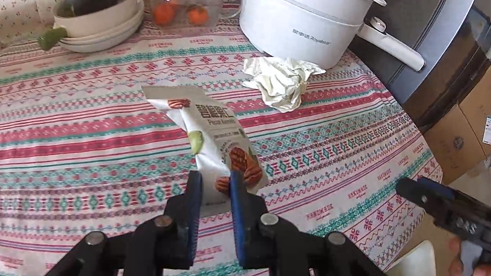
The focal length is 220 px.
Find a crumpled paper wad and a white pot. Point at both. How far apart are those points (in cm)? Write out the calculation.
Crumpled paper wad: pixel (279, 79), depth: about 28.3 cm
White pot: pixel (300, 17), depth: about 27.4 cm
Offset in the image plane: about 9.8 cm
Depth offset = 28.3 - 27.4 = 0.9 cm
Straight-line distance = sqrt(offset in the image plane^2 + depth offset^2) = sqrt(9.8^2 + 0.9^2) = 9.8 cm
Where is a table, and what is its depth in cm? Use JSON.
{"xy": [43, 147], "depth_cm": 21.0}
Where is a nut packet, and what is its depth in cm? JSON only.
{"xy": [213, 136], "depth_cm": 13.2}
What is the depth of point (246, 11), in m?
0.344
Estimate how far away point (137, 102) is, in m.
0.274
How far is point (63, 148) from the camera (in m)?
0.217
